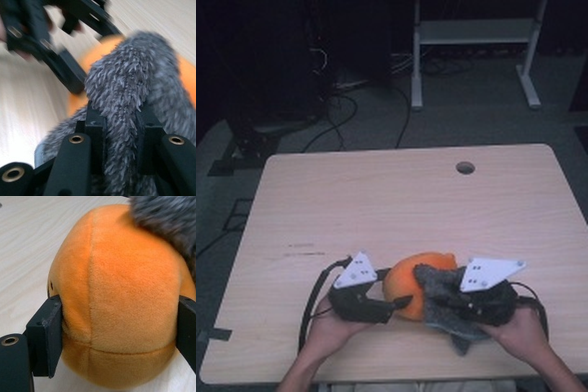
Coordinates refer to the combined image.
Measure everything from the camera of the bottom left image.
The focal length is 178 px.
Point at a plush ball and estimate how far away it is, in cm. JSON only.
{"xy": [121, 306], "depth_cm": 7.7}
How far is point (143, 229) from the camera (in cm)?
8.7
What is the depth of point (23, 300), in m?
0.216
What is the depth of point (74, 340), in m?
0.083
